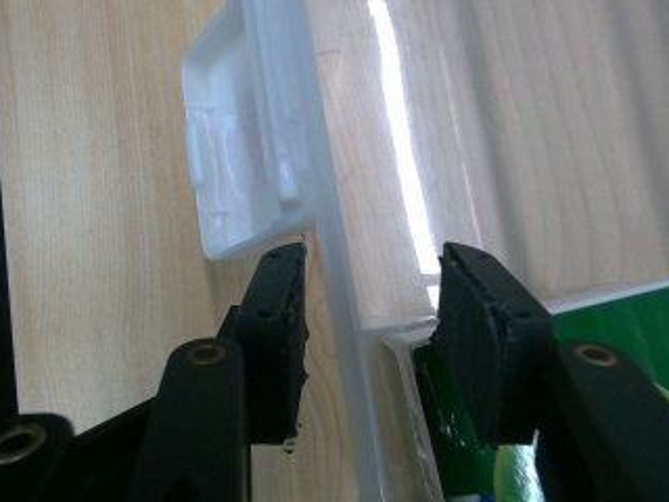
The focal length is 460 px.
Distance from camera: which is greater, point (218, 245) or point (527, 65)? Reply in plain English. In this photo, of point (218, 245) and point (527, 65), the more distant one is point (527, 65).
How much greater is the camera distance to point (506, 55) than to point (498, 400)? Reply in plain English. Subtracting the depth of point (498, 400) from that of point (506, 55) gives 13.4 cm.
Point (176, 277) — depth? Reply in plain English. Point (176, 277) sits 19.0 cm from the camera.
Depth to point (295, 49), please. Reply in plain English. The estimated depth of point (295, 49) from the camera is 10.2 cm.
